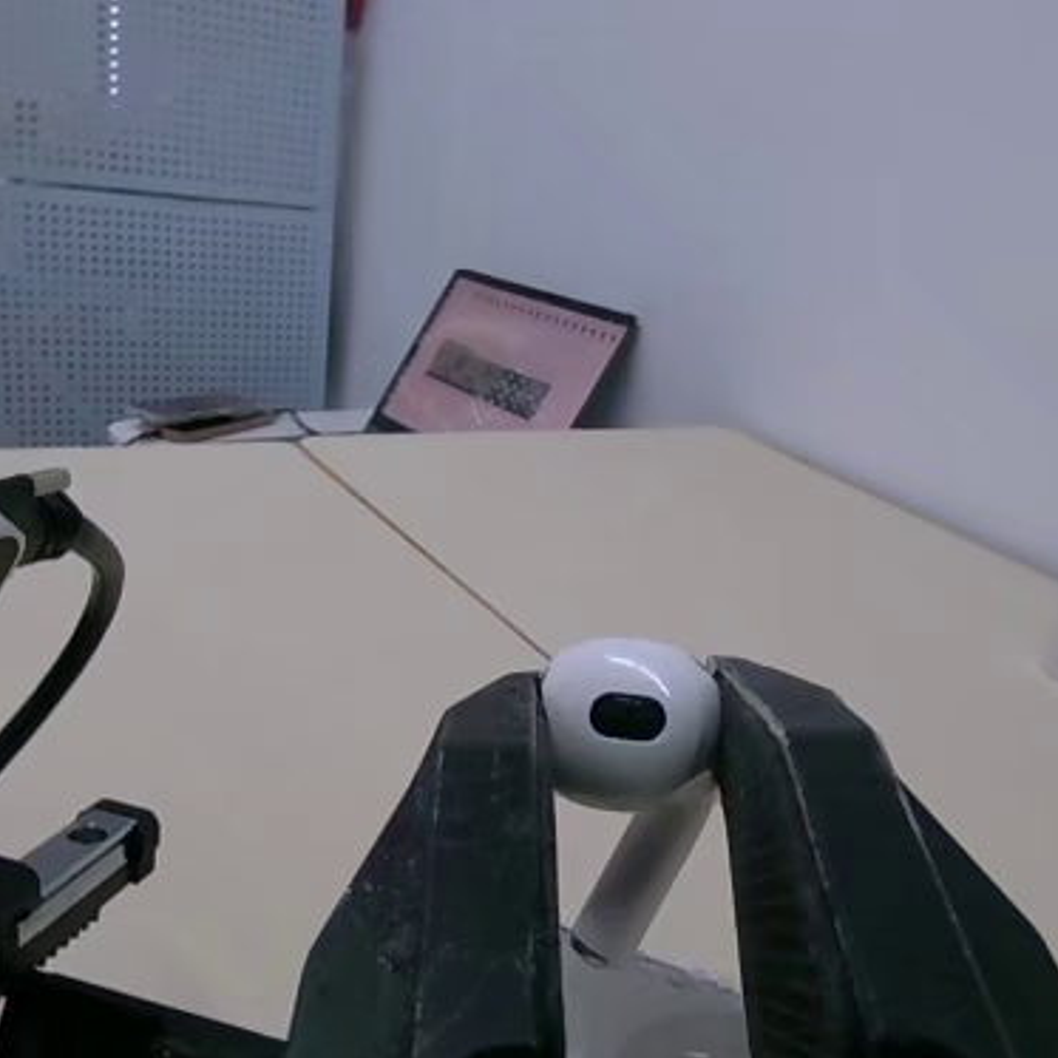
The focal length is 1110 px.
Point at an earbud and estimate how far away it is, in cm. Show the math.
Location: (633, 707)
Opposite edges: (631, 639), (631, 809)
Span in pixels = 809 - 639 = 170 px
Real span ≈ 1.5 cm
Distance = focal length × real span / span in pixels = 1110 × 1.5 / 170 = 9.8 cm
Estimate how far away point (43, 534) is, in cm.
16.1
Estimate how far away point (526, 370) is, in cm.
111.7
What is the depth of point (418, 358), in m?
1.247
